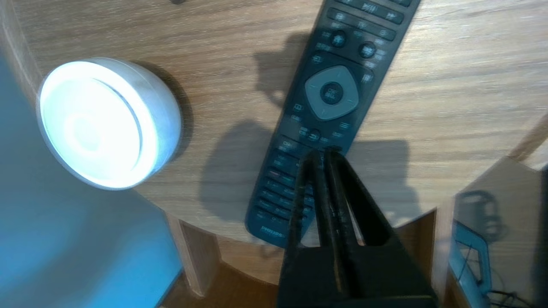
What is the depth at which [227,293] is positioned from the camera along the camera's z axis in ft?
1.160

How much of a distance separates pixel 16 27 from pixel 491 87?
35.4 centimetres

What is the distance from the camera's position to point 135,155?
17.2 cm

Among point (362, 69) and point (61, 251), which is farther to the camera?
point (61, 251)

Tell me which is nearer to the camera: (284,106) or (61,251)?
(284,106)

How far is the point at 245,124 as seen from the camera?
212mm

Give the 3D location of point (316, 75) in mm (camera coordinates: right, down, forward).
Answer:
(24, -49, 167)

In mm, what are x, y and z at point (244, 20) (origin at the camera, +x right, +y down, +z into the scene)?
(-22, -92, 185)

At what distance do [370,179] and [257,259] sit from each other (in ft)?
0.802

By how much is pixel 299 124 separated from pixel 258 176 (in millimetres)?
52

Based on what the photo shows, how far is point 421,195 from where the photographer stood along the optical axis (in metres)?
0.194

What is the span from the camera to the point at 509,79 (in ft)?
0.531

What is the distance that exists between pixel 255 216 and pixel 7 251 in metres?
0.664

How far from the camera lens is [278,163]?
192 millimetres

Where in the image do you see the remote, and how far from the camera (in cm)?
(329, 92), 16.8 cm

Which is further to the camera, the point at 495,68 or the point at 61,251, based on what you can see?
the point at 61,251

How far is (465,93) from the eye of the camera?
0.169m

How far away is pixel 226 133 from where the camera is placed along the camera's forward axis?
8.59 inches
